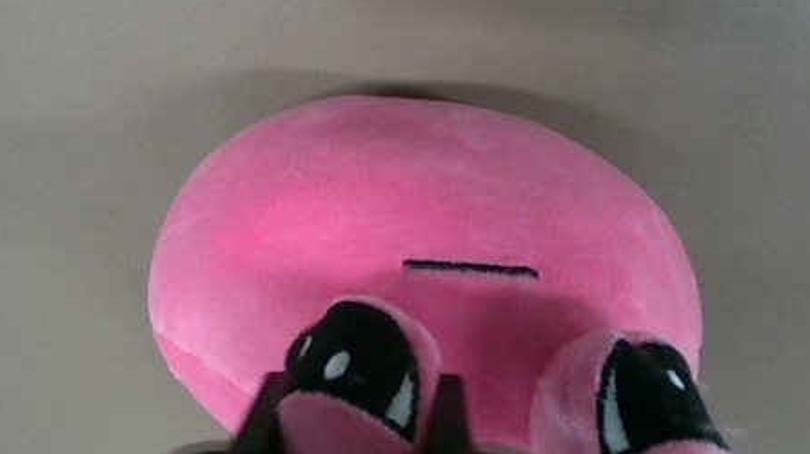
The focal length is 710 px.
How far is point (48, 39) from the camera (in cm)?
28.3
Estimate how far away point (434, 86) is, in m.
0.293
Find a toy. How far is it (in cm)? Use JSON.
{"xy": [369, 244], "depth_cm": 18.5}
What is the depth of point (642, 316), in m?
0.184
